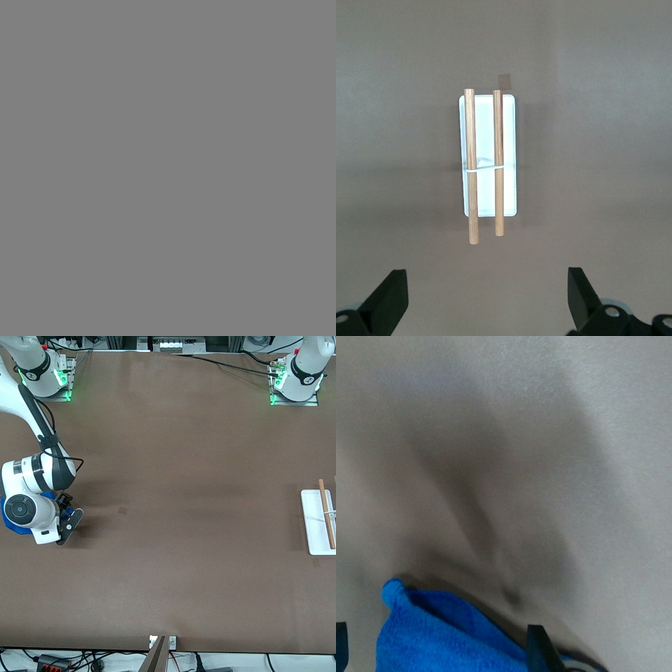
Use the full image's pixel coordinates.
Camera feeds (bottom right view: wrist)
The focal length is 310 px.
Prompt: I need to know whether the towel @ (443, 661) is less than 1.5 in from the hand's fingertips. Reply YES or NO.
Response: YES

